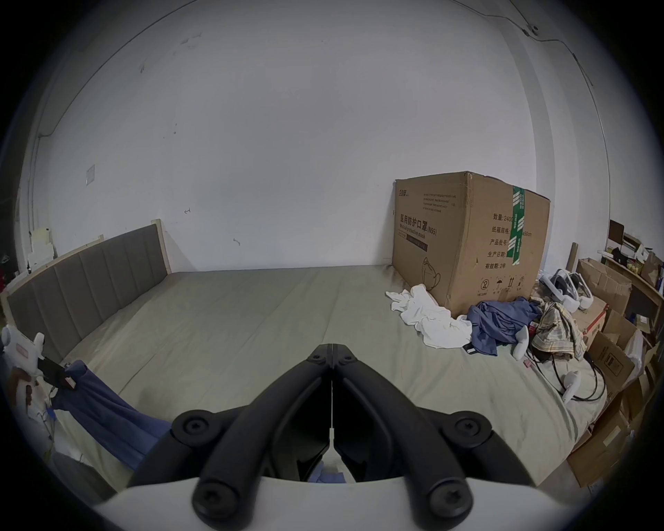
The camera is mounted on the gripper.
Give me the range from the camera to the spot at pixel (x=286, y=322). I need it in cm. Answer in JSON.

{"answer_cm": 62.7}

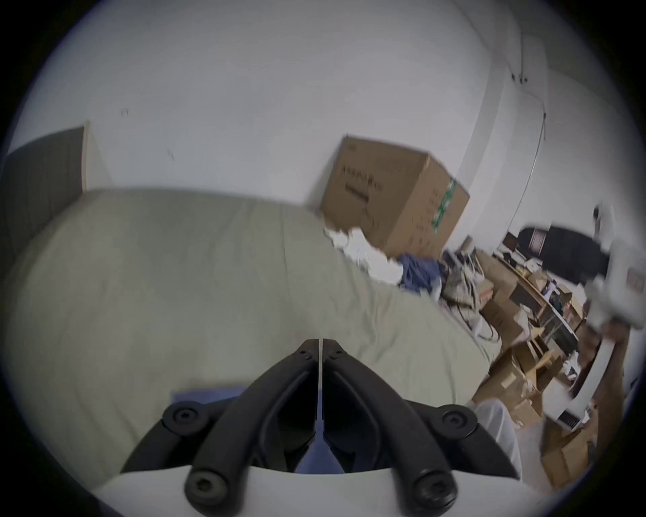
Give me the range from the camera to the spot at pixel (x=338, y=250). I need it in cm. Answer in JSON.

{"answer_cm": 76.9}

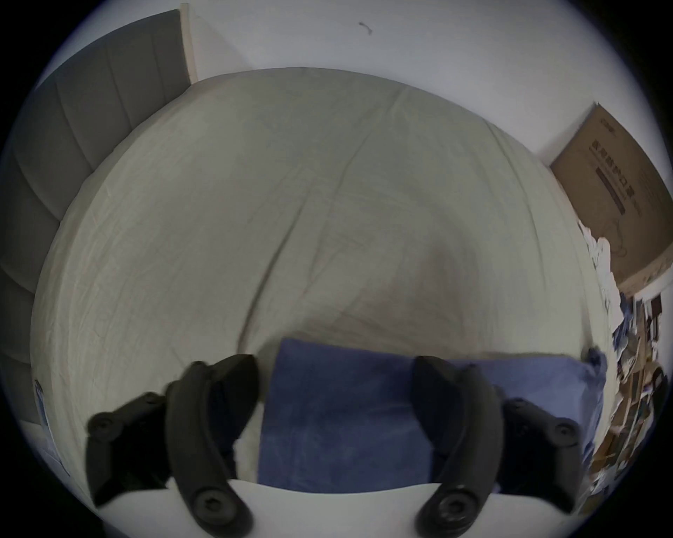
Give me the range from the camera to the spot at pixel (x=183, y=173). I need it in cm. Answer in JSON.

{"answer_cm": 15.6}

